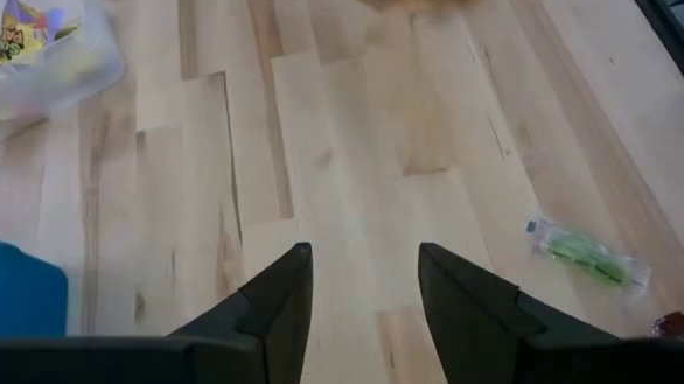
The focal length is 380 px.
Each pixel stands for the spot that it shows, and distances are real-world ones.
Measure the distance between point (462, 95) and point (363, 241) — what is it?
0.146 metres

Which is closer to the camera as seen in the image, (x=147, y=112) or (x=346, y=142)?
(x=346, y=142)

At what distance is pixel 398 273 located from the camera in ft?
0.878

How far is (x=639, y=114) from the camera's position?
28.8cm

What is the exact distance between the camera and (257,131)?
320 mm

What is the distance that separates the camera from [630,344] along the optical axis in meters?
0.040

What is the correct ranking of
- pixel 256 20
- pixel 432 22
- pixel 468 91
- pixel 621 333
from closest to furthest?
pixel 621 333, pixel 468 91, pixel 432 22, pixel 256 20

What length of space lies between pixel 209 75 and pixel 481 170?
253 millimetres

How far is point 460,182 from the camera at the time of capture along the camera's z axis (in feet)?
0.937

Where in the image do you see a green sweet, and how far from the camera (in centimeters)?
[581,250], 25.8 centimeters

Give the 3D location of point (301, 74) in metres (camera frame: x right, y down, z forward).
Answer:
(-0.036, -0.105, 0.336)

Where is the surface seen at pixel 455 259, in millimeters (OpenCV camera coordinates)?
(28, 17, 93)

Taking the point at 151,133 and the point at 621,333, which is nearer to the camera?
the point at 621,333

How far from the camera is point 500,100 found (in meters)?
0.305

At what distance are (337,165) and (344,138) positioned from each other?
2.4 cm

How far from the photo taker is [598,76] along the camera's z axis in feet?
0.995

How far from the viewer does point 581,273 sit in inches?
10.01

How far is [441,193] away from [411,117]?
69 mm
